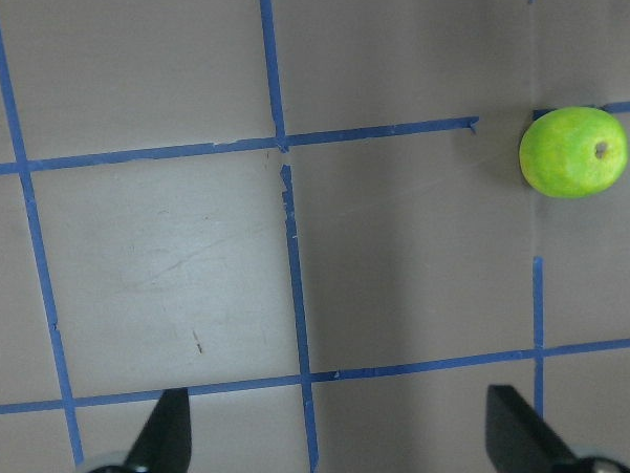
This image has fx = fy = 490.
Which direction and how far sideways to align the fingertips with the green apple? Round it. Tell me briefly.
Approximately 21 cm right.
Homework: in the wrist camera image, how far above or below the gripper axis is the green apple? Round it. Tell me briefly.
Target offset 9 cm up.
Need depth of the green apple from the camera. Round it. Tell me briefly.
Close to 40 cm.
